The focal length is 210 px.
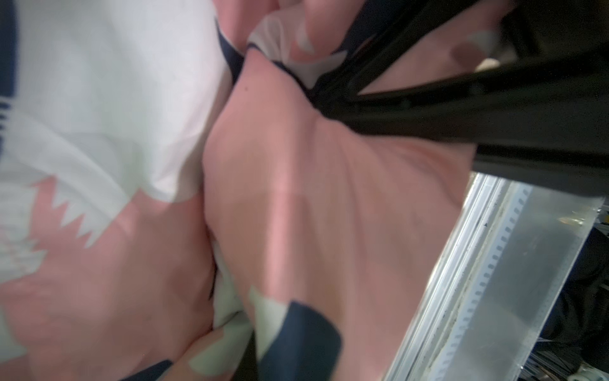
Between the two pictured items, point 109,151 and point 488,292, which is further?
point 488,292

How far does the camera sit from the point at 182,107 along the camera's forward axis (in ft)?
0.207

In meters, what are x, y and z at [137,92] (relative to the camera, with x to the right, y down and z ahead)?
(-0.044, -0.024, 0.059)

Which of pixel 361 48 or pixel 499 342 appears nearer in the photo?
pixel 361 48

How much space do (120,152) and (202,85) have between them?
3.0 centimetres

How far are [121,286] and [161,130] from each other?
51 millimetres

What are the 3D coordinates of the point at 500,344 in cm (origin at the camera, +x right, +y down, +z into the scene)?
(35.0, 25.6, 36.6)

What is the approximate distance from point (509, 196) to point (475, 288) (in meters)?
0.107

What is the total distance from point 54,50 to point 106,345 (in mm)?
85

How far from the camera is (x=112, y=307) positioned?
7.0cm

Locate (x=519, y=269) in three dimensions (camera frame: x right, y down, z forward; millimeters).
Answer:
(326, 115, 312)

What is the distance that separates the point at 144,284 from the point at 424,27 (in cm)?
12.0

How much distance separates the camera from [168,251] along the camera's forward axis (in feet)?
0.253

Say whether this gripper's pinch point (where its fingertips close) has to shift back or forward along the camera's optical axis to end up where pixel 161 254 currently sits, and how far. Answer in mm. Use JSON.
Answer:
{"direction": "back", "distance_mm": 19}

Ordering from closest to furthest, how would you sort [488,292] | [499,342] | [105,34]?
[105,34] < [488,292] < [499,342]

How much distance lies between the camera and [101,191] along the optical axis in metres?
0.064

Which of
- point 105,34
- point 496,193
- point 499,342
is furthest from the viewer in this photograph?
point 499,342

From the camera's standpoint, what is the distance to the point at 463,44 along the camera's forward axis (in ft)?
0.206

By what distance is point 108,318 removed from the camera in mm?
71

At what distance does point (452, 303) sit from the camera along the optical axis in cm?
23.2

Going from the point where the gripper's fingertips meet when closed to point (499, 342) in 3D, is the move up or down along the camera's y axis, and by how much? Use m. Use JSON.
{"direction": "down", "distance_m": 0.198}

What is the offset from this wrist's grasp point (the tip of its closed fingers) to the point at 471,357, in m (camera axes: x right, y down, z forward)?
(0.253, 0.184, 0.214)

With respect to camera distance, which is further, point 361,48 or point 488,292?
point 488,292

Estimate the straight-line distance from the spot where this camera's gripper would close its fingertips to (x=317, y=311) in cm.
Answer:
5.1

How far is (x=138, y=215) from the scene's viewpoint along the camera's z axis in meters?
0.070

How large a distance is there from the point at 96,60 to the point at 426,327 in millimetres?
296

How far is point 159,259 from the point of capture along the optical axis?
76mm
